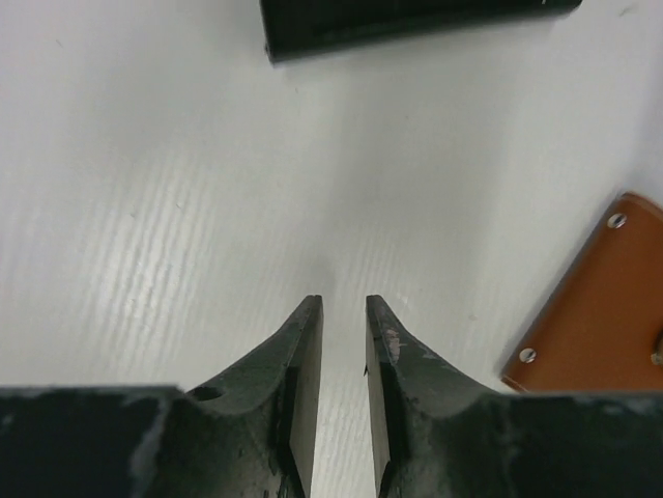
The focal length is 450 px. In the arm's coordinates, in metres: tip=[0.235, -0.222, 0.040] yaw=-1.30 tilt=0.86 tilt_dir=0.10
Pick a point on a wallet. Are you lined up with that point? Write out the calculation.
Wallet: pixel (630, 329)
Going straight down, the gripper lands at: (326, 292)
Gap right in the image: about 0.133 m
Gap up in the image: about -0.019 m
Image right, in the arm's axes = (cos(yaw), sin(yaw)) = (cos(-1.30), sin(-1.30)) = (0.267, -0.964)
Image up, in the arm's axes = (-sin(yaw), cos(yaw)) = (0.964, 0.267)
Move = gap right * image right + gap up * image up = 0.133 * (0.267, -0.964) + (-0.019) * (0.964, 0.267) = (0.017, -0.133) m
New position = tip + move = (0.235, -0.222) + (0.017, -0.133) = (0.252, -0.355) m
Distance to move = sqrt(0.017^2 + (-0.133)^2) = 0.134 m
Lined up (within 0.02 m)? 0.134 >= 0.02, so no
